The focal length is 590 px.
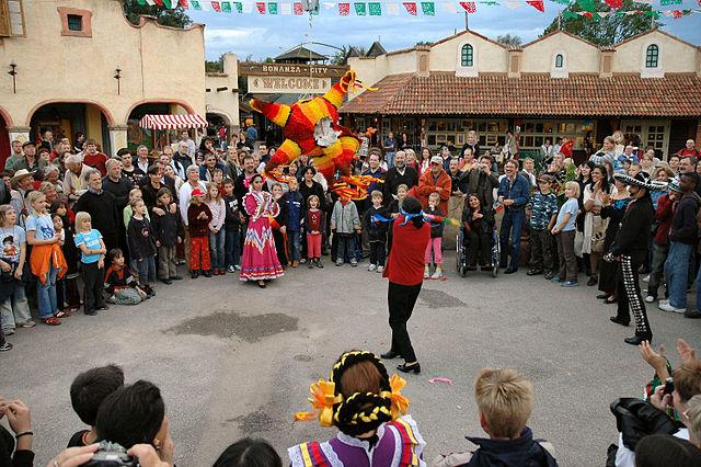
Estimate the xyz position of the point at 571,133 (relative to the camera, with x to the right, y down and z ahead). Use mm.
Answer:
(8715, -3957, 23188)

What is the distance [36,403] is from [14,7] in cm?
1494

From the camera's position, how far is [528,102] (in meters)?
22.0

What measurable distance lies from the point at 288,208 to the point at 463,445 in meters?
6.11

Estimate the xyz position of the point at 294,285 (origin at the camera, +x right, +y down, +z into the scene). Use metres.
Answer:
(-0.87, 0.81, 9.09)

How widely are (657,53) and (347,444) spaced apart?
79.9 ft

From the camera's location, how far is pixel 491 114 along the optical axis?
21766 millimetres

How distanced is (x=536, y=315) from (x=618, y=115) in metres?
16.6

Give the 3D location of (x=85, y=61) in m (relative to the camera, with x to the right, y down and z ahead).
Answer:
(-8.00, -5.19, 17.77)

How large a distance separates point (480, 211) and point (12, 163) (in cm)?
786

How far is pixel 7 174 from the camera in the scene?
890 cm

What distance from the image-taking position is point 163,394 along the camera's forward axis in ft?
18.0

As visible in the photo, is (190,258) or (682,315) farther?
(190,258)

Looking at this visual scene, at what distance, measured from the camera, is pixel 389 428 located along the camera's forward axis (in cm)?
299

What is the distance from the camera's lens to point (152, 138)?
22.6 m

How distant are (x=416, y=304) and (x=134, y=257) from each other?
413cm

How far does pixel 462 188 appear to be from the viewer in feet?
34.1

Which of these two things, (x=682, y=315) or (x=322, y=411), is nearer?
(x=322, y=411)

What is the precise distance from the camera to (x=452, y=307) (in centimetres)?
806

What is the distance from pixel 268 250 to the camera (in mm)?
9047

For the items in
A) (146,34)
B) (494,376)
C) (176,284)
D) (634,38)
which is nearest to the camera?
(494,376)

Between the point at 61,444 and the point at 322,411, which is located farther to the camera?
the point at 61,444

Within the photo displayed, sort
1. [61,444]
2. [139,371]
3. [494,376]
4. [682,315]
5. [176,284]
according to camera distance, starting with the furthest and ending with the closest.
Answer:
[176,284]
[682,315]
[139,371]
[61,444]
[494,376]
